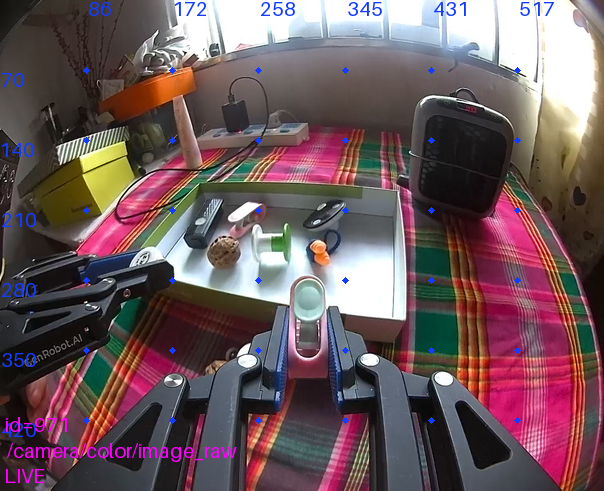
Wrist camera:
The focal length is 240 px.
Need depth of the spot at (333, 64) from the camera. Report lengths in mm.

I'd say 442 mm.

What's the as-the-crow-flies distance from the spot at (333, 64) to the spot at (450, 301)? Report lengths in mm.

My estimate is 540 mm.

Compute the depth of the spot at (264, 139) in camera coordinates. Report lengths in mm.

436 mm from the camera.

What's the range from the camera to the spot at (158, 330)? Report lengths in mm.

The depth is 179 mm.

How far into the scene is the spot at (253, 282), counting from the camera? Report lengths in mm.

It's about 208 mm away.

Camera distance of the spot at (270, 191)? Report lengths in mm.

It's 269 mm away.

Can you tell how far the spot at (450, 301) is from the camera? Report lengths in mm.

Looks like 172 mm.

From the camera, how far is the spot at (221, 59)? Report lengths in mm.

The spot at (221, 59) sits about 486 mm away.

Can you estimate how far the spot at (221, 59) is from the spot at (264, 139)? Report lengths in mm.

Somewhere around 333 mm.

